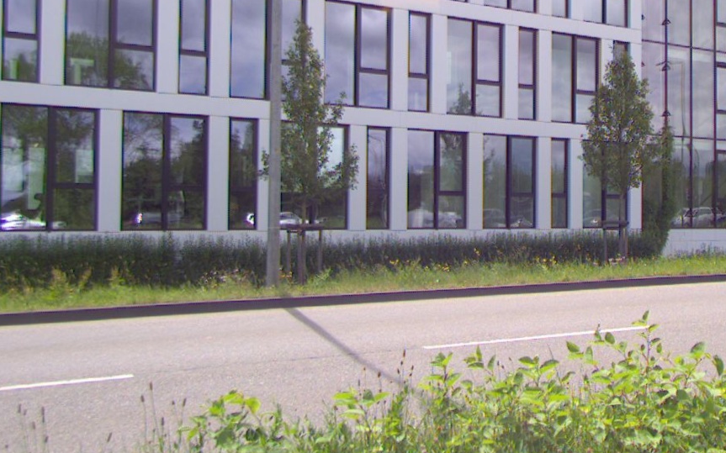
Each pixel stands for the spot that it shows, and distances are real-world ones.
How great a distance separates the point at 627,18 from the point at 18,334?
25.1 metres

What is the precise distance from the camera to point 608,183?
2298 centimetres

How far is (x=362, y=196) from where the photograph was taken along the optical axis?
81.7ft

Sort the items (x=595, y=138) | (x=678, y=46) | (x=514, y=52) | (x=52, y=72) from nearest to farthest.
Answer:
(x=52, y=72)
(x=595, y=138)
(x=514, y=52)
(x=678, y=46)

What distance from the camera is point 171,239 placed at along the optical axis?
72.1 feet

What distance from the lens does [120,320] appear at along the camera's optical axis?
32.2ft

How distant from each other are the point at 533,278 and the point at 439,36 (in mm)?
14316

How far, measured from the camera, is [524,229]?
26932 millimetres

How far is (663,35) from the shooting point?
30821 mm

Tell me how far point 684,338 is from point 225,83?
17.3m

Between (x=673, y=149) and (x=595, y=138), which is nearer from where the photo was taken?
(x=595, y=138)

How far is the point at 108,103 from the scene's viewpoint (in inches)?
871

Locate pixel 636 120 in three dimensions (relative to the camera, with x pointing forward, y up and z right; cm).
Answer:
(2256, 287, 775)

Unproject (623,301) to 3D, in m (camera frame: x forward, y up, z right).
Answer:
(11.06, -1.00, 3.58)

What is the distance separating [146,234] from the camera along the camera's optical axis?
22351 mm

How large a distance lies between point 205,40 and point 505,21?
9797mm

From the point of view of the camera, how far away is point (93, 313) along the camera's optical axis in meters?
10.5

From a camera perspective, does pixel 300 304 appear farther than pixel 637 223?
No

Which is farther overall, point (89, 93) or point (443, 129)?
point (443, 129)

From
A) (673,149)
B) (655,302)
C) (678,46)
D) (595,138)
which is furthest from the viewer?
(673,149)

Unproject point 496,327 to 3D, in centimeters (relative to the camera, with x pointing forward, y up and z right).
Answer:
(910, -107, 149)

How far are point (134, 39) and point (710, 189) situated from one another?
22585 mm

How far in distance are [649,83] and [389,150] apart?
7.93 m
